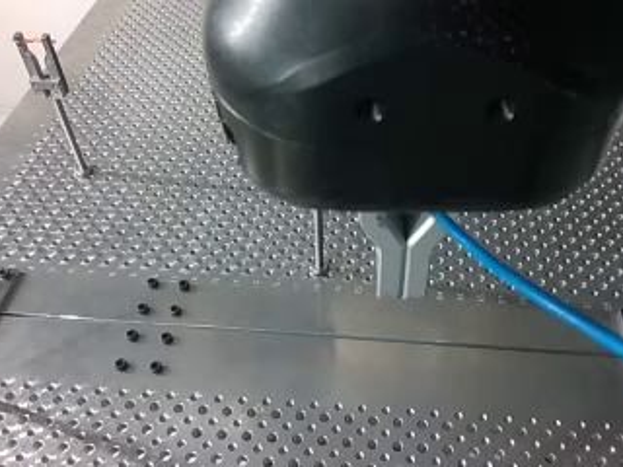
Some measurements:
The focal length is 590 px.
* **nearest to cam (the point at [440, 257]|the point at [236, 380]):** point at [236, 380]
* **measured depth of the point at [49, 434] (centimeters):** 48.3
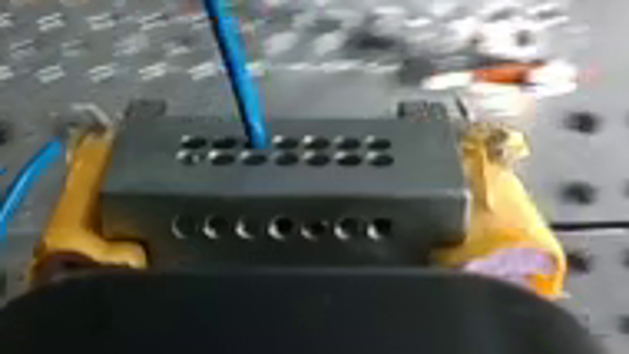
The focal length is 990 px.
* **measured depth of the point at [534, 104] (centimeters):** 41.7
